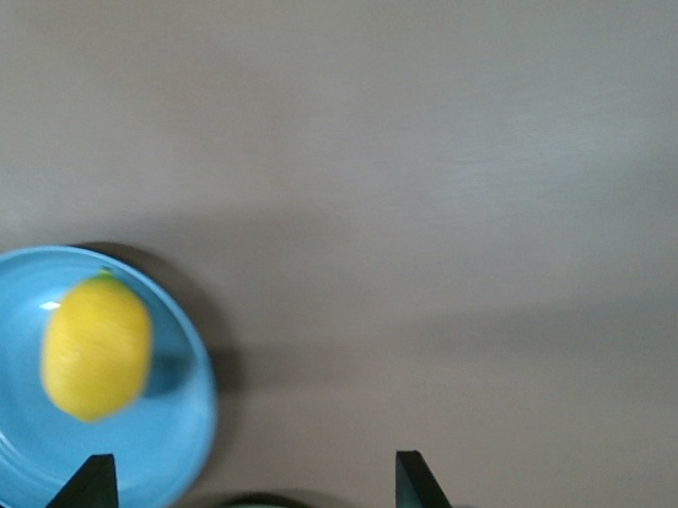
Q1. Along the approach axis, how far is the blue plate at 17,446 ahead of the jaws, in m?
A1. 0.168 meters

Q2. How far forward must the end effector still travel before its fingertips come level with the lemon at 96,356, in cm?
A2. 10.7 centimeters

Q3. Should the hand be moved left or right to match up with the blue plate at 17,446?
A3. left

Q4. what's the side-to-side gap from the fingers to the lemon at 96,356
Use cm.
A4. left by 9.7 centimeters

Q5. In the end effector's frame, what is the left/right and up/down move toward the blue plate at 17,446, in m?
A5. left by 0.182 meters; down by 0.075 meters

